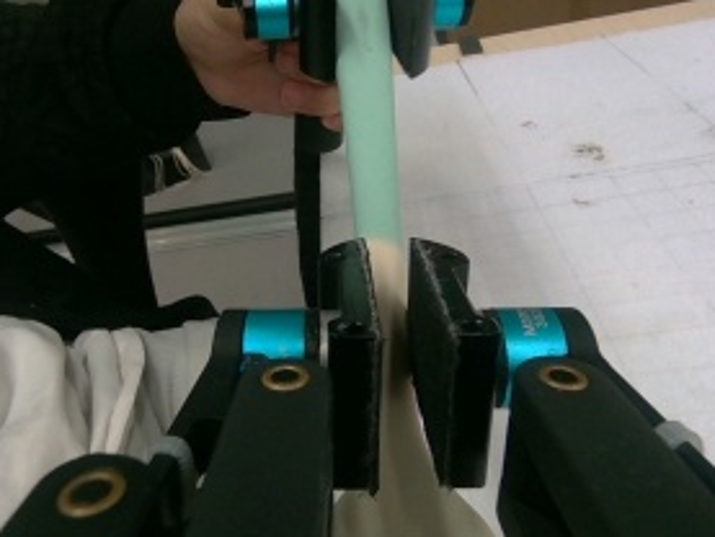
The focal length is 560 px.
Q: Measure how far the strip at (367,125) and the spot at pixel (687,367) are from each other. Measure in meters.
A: 0.185 m
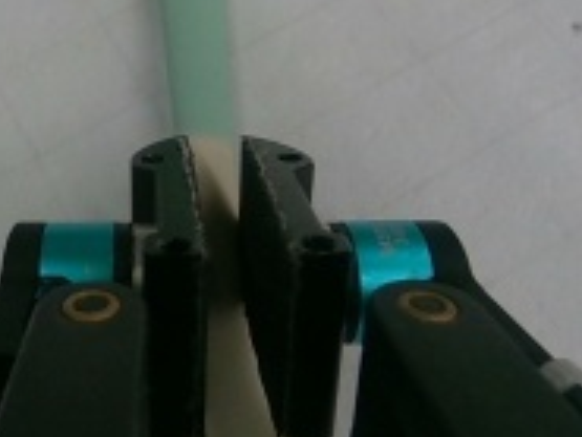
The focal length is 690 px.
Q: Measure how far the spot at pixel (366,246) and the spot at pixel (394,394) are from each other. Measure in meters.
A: 0.019 m
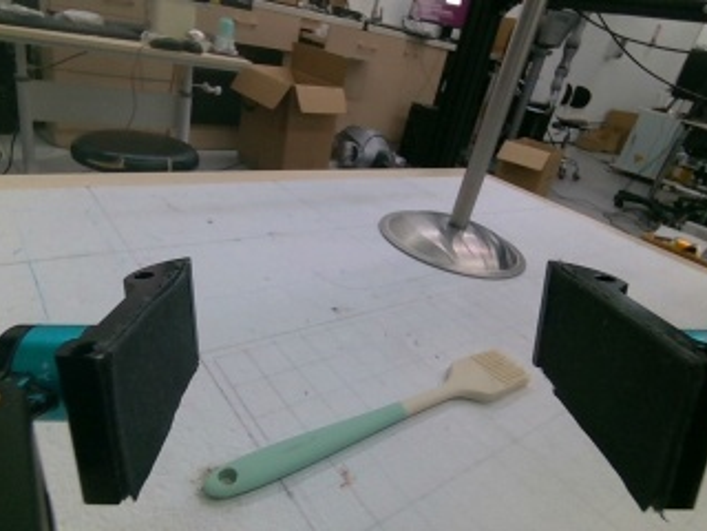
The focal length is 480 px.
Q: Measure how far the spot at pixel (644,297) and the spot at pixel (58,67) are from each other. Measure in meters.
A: 2.326 m
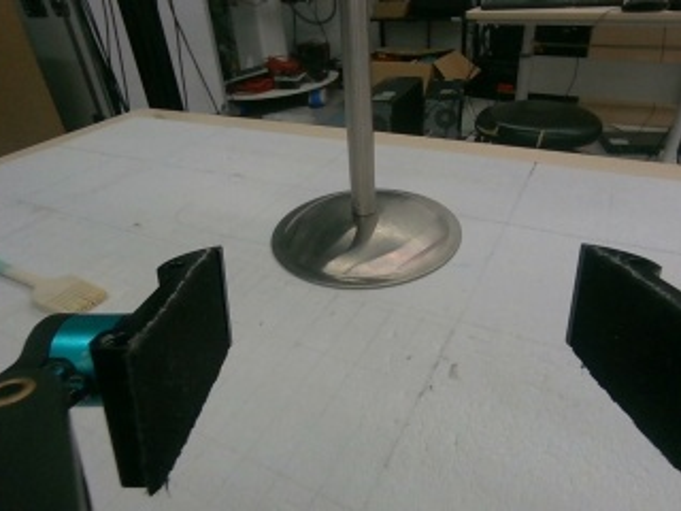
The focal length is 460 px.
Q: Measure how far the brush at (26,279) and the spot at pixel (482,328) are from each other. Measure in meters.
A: 0.330 m
